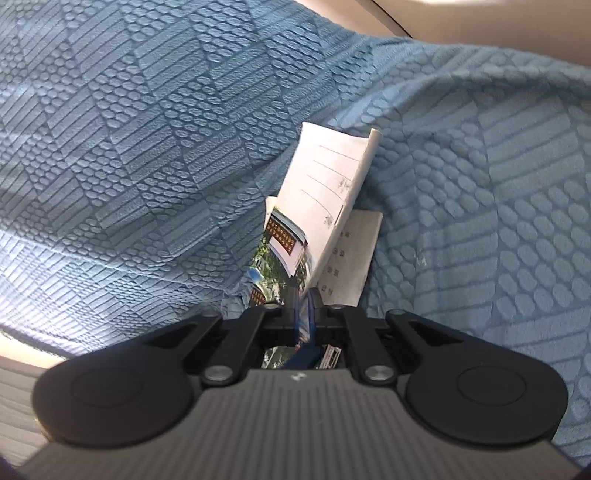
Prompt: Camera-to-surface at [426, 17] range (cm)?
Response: 23.1

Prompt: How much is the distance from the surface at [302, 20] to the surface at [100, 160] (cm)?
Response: 22.2

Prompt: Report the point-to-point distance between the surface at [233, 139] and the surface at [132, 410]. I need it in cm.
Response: 22.4

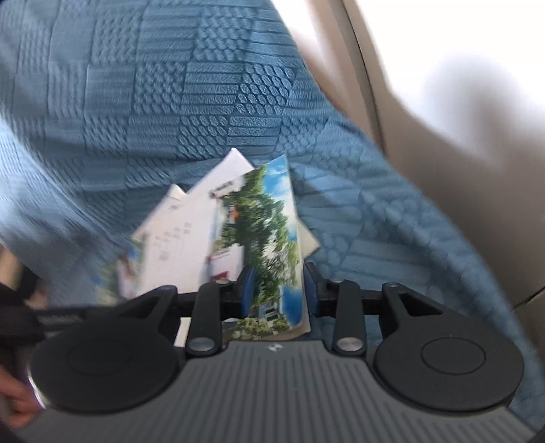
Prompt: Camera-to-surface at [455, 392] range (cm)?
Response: 3.4

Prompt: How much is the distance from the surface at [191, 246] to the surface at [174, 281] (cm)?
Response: 3.6

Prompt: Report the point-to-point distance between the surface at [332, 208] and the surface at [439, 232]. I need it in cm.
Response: 7.5

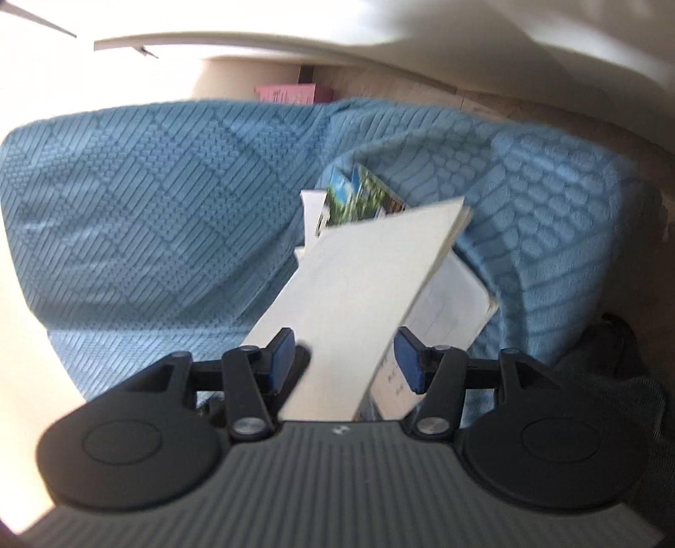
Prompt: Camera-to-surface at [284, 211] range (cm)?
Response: 39.8

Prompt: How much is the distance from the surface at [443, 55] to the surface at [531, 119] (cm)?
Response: 25.6

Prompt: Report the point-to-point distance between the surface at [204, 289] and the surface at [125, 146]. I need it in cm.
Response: 21.9

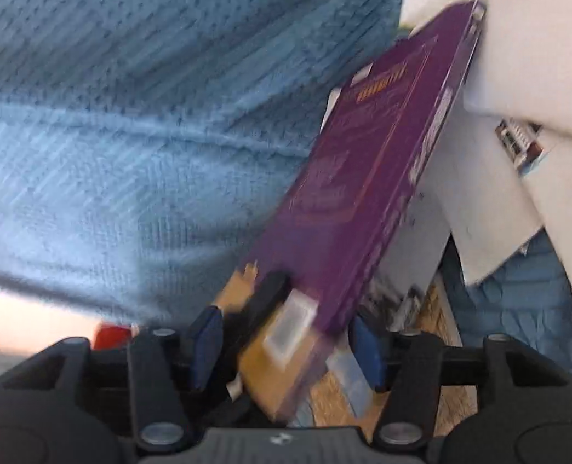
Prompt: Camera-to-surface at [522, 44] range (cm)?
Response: 12.6

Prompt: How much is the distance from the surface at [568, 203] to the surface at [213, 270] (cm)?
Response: 41.5

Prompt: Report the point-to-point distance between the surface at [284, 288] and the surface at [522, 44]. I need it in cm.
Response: 13.9

